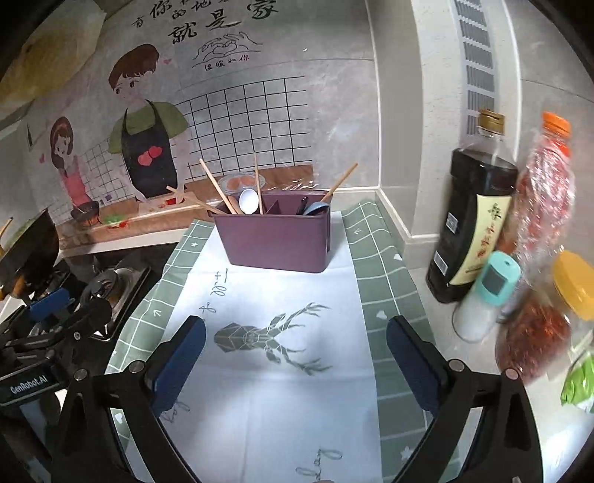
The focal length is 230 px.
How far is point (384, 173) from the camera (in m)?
0.433
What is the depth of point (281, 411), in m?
0.203
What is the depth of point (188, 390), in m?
0.222
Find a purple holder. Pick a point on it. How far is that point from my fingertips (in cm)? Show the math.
Where the fingertips would meet: at (298, 315), depth ≈ 12.9 cm
Purple holder: at (287, 240), depth ≈ 34.4 cm
Forward = object depth − fingertip depth = 34.4 − 12.9 = 21.5 cm
Right of the fingertips ≈ -1.3 cm
Down from the fingertips ≈ -5.4 cm
Distance = √(forward² + right² + down²) = √(21.5² + (-1.3)² + (-5.4)²) = 22.2 cm
